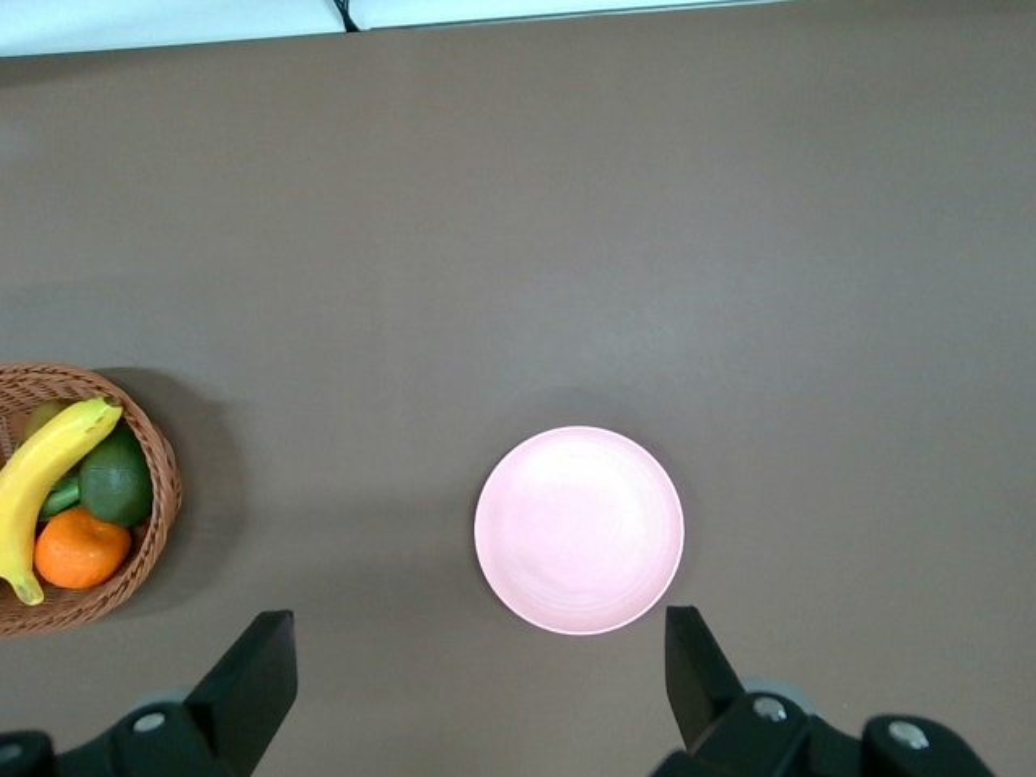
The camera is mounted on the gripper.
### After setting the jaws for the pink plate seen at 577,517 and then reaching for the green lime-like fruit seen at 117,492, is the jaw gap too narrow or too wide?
Too wide.

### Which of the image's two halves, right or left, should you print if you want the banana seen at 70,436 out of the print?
Right.

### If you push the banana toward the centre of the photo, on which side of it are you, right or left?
Left.

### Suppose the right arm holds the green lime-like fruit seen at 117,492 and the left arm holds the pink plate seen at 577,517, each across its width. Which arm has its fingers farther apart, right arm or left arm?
Left arm.

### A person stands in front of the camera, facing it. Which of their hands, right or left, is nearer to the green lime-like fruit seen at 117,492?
Right.

